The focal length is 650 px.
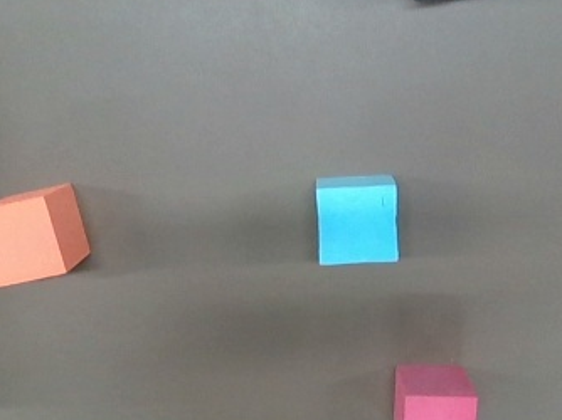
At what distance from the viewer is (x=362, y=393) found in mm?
579

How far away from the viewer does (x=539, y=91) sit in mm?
517

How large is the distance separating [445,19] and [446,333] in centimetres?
26.3

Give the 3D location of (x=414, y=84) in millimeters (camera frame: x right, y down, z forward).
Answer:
(107, -100, 521)

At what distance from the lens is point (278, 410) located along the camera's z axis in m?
0.586

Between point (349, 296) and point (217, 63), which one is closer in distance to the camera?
point (217, 63)

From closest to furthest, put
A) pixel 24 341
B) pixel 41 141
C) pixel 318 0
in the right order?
pixel 318 0 → pixel 41 141 → pixel 24 341

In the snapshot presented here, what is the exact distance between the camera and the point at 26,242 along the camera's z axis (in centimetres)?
49.7

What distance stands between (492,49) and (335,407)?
1.097ft

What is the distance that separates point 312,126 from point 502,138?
155 mm

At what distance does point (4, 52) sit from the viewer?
53.0cm

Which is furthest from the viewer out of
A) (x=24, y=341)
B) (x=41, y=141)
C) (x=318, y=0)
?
(x=24, y=341)

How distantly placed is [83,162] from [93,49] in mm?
91

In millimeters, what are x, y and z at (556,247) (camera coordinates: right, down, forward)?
(233, 32, 543)

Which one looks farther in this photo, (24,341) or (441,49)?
(24,341)

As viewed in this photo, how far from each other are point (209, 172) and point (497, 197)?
9.41 inches

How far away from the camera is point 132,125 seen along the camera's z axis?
53.7cm

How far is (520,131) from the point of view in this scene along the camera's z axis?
525mm

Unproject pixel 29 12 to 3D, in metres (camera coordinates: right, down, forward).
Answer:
(-0.198, -0.156, 0.522)

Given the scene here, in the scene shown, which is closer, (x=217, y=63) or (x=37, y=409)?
(x=217, y=63)

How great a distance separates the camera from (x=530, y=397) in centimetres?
57.3

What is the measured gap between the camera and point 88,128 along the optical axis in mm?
539

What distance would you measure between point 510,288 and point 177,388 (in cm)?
30.7
